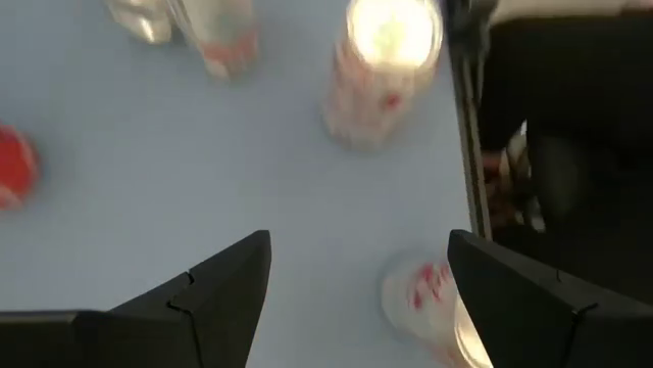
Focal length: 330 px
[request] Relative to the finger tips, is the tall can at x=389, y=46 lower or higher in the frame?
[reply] Higher.
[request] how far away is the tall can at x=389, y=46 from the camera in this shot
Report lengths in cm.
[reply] ~17.1 centimetres.
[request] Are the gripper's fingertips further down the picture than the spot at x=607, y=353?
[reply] No.
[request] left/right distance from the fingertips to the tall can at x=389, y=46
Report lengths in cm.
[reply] Right by 2.1 centimetres.
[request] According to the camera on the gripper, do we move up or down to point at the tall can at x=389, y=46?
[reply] Up.
